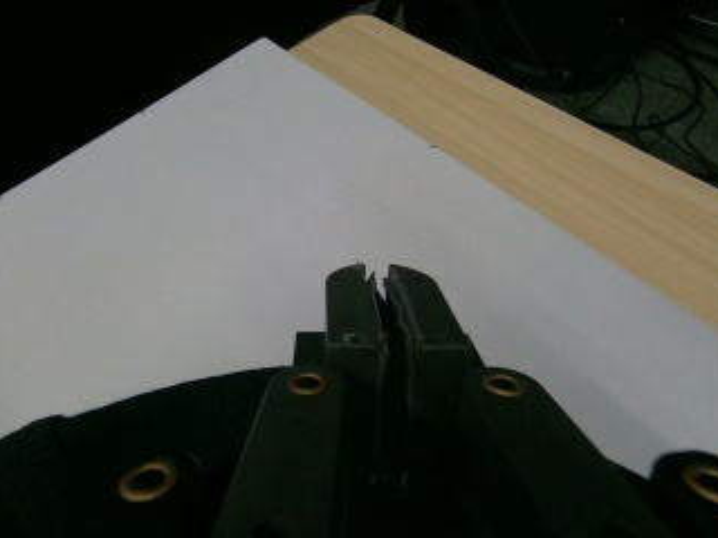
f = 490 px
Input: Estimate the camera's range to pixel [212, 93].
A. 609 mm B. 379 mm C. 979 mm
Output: B
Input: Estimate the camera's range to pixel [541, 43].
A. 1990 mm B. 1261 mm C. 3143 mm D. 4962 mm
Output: B
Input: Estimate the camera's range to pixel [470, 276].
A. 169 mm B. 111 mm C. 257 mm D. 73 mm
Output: C
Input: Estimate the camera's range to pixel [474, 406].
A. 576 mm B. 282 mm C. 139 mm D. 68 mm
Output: D
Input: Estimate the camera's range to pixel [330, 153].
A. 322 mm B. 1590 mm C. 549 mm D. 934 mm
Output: A
